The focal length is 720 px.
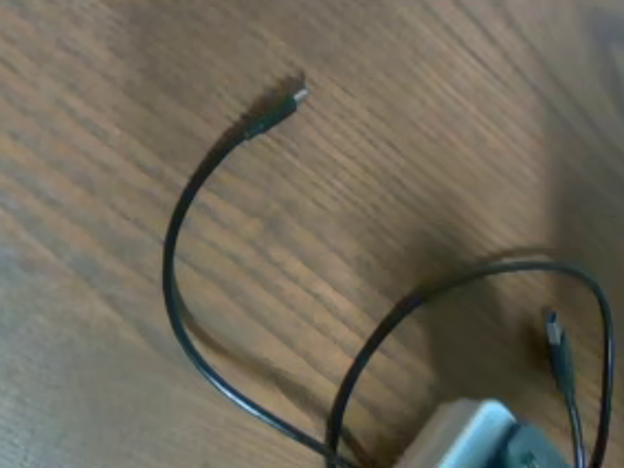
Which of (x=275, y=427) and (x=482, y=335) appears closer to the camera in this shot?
(x=275, y=427)

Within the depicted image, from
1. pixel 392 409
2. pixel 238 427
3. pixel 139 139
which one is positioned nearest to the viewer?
pixel 139 139

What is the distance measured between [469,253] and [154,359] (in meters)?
0.160

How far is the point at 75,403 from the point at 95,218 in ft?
0.244

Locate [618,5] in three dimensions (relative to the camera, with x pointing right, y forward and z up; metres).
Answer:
(0.159, 0.386, 0.119)

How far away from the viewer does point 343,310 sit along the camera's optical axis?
1.071ft

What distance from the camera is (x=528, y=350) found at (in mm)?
373

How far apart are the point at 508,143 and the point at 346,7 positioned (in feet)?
0.351

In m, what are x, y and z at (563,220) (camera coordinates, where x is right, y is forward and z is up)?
(0.129, 0.378, 0.006)

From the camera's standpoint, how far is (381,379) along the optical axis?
13.24 inches

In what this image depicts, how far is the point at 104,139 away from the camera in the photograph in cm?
27.8

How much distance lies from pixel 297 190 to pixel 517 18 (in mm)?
144

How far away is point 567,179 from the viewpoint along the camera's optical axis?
1.239 ft

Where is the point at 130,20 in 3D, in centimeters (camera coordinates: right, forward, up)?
(-7.2, 28.0, 8.4)

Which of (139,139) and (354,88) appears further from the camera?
(354,88)

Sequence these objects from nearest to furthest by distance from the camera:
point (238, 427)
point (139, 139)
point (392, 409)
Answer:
point (139, 139) < point (238, 427) < point (392, 409)

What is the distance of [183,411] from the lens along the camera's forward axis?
0.297m

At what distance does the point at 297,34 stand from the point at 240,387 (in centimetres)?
15.4

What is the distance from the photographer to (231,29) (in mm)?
298

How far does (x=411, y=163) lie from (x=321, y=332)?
0.293ft

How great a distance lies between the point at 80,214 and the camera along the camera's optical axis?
0.276 m

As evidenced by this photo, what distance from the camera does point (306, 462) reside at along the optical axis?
12.70 inches

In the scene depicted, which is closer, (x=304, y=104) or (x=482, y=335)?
(x=304, y=104)
